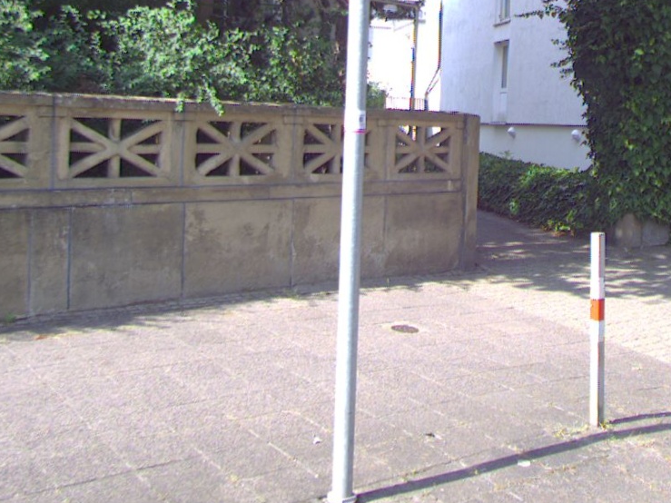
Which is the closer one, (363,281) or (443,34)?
(363,281)

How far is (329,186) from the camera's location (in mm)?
7234

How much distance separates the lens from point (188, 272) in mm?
6579

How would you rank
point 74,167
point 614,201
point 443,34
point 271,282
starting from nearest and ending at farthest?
1. point 74,167
2. point 271,282
3. point 614,201
4. point 443,34

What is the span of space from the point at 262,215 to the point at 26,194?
5.69ft

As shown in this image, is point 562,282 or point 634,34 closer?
point 562,282

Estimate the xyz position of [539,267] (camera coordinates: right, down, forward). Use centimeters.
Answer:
(194, 15, 847)

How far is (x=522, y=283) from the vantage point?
755 centimetres

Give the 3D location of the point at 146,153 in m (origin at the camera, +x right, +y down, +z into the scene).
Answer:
(-1.39, -0.71, 6.85)

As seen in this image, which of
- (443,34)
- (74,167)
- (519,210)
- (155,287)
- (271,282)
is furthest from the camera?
(443,34)

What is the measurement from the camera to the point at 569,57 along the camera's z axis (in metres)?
10.1

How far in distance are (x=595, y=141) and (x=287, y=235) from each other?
4.76 meters

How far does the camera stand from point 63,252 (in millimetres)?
6036

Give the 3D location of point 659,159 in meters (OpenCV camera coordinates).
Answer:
(3.51, -0.94, 9.43)

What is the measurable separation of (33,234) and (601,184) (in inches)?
254

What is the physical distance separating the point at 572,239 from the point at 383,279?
146 inches

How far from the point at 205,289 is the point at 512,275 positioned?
9.43 feet

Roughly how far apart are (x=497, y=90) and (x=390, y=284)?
2112 centimetres

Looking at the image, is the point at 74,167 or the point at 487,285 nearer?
the point at 74,167

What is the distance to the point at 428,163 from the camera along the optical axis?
26.6ft

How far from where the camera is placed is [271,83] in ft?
24.2

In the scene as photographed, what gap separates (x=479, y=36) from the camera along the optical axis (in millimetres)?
28696

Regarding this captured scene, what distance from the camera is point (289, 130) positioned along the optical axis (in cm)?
695
